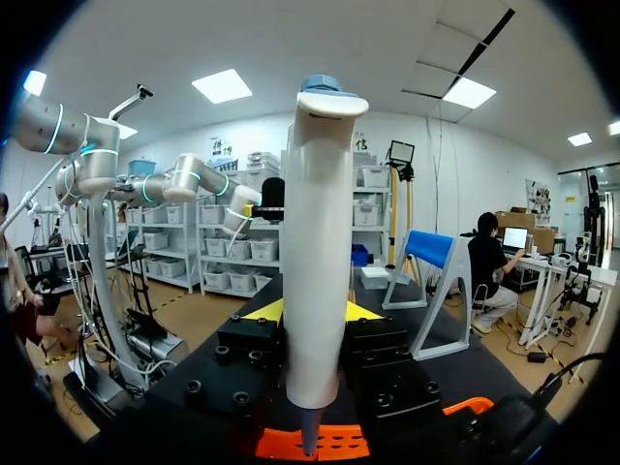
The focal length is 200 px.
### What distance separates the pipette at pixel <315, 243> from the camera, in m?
0.08 metres

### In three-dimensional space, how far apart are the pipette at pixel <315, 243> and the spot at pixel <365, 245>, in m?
2.69 metres

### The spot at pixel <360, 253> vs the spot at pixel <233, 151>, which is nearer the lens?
the spot at pixel <360, 253>

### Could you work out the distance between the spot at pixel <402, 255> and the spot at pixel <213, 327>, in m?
1.85 metres

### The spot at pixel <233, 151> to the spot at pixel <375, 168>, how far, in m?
2.07 metres

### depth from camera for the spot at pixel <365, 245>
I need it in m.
2.67 metres

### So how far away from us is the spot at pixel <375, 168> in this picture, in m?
2.07 metres

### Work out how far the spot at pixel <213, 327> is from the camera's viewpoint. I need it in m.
1.63 metres

